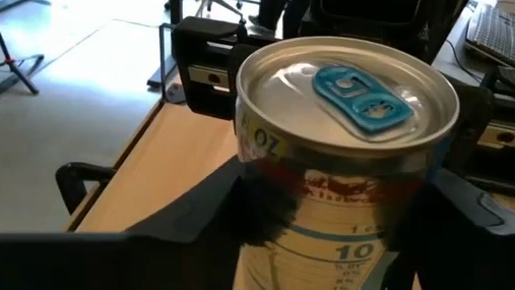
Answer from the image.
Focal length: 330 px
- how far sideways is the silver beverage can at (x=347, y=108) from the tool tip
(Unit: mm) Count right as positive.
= 5
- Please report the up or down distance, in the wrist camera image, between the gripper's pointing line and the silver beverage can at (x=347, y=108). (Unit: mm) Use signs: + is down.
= -29
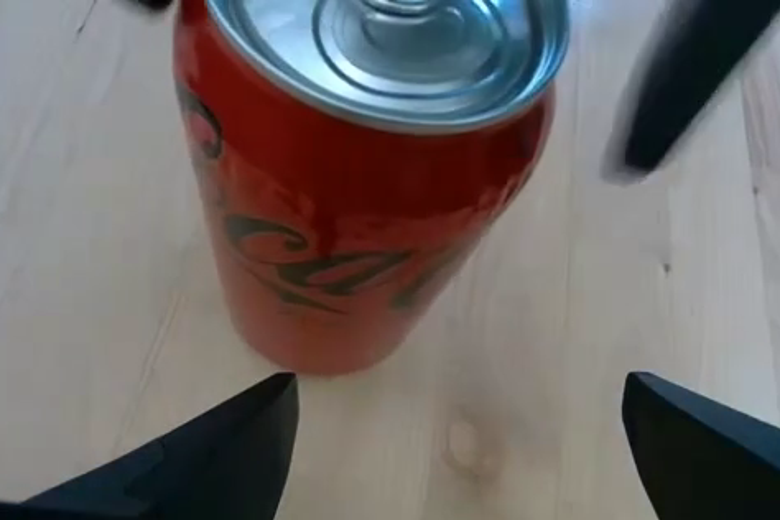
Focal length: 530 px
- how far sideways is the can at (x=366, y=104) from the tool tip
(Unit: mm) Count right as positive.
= -16
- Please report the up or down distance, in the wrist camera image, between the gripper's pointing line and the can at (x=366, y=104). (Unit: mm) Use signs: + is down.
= -56
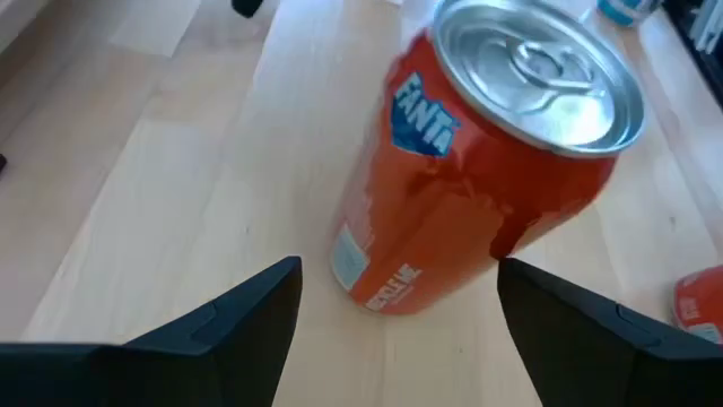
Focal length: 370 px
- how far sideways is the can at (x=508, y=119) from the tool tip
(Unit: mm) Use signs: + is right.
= 20
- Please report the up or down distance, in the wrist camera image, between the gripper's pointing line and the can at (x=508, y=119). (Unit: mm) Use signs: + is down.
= -47
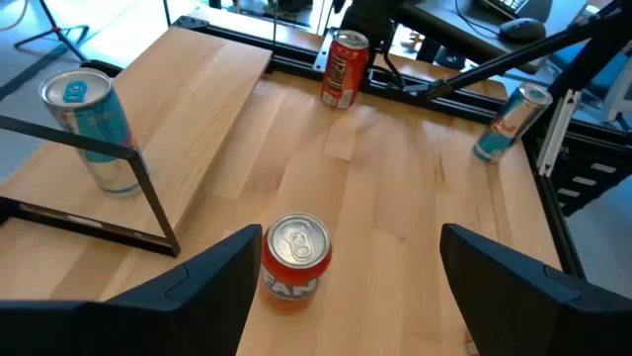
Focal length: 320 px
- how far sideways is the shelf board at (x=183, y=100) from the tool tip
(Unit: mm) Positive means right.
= -212
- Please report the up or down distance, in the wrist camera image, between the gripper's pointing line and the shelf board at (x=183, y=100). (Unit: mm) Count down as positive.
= -7
